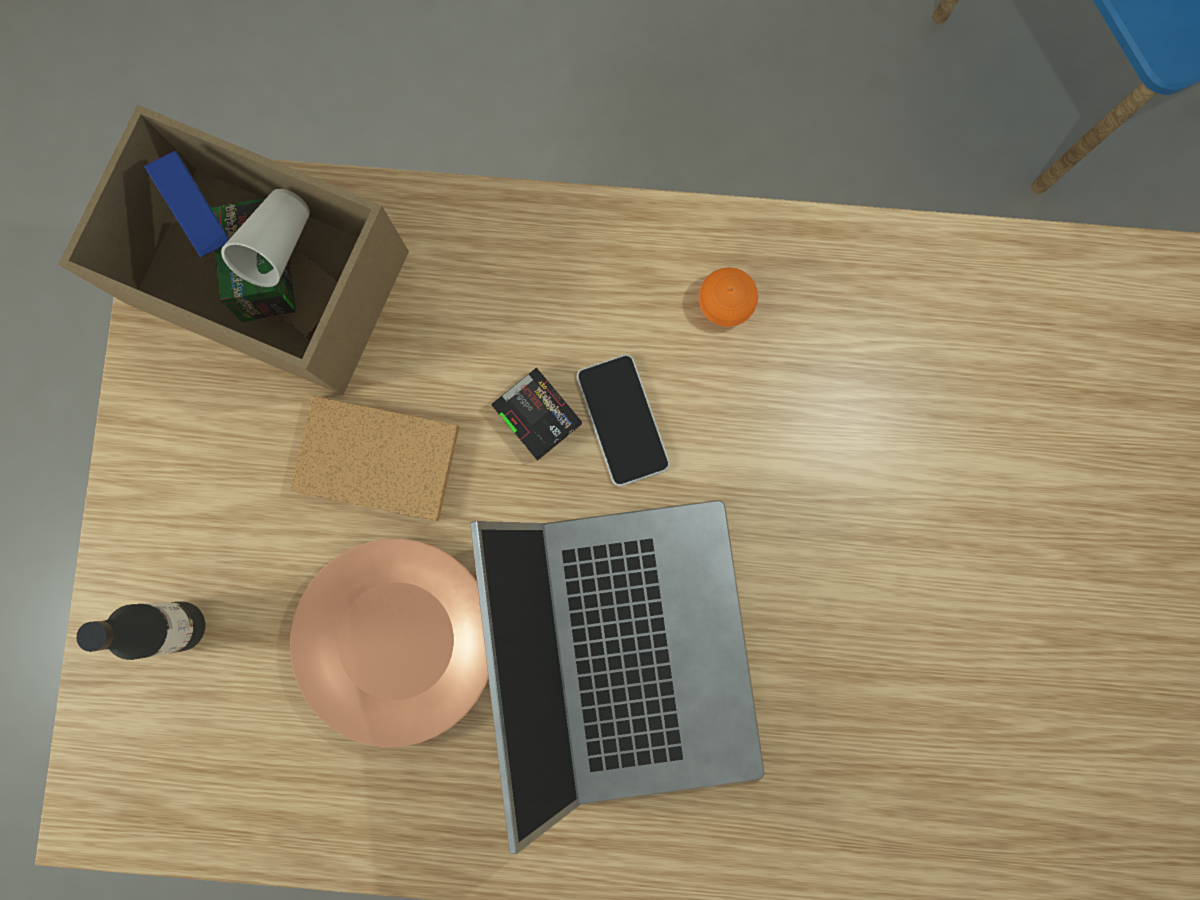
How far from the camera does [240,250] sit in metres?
1.235

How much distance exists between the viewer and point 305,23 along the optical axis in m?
2.080

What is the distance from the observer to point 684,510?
1.314m

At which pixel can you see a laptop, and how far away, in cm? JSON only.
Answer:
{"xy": [613, 660], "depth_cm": 129.2}

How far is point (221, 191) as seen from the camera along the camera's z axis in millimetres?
1372

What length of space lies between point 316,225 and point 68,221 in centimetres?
93.8

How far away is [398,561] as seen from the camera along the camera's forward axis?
4.285 feet

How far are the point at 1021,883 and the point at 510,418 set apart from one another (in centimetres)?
81.6

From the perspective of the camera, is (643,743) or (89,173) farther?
(89,173)

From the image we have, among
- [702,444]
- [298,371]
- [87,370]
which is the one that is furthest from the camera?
[87,370]

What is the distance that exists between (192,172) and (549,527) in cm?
63.8

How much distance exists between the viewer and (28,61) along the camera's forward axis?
6.798 ft

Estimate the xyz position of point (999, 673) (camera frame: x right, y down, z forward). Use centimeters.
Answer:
(48.0, 26.9, 130.2)

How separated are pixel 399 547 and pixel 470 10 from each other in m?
1.240

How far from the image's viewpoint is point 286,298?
1275 mm

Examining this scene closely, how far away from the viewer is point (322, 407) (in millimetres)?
1321

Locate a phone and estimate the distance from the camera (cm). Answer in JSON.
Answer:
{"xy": [623, 420], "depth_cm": 133.1}

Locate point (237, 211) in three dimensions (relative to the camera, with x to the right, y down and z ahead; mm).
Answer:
(-423, -279, 1264)

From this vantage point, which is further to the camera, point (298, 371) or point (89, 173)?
point (89, 173)
